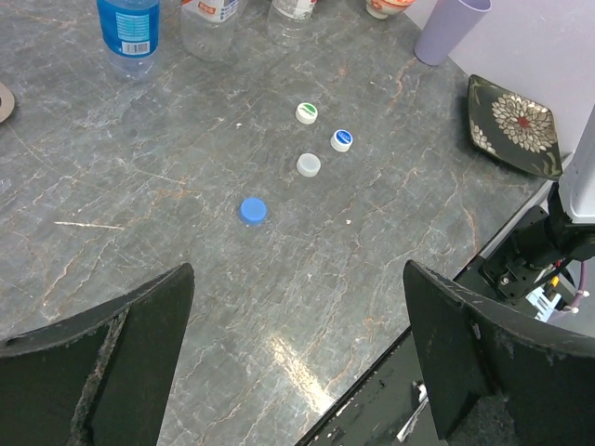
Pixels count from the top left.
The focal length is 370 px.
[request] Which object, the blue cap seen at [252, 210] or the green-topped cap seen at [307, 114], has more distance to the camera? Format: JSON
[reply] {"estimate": "green-topped cap"}
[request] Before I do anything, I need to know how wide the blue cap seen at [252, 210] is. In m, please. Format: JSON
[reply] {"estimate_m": 0.035}
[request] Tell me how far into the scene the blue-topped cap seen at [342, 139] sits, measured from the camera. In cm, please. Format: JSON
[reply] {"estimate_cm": 53.4}
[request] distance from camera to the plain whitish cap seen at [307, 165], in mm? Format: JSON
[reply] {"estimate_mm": 500}
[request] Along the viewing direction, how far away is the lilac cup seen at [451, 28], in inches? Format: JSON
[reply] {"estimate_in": 24.9}
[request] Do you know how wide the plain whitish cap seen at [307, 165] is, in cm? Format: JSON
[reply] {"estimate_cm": 3.2}
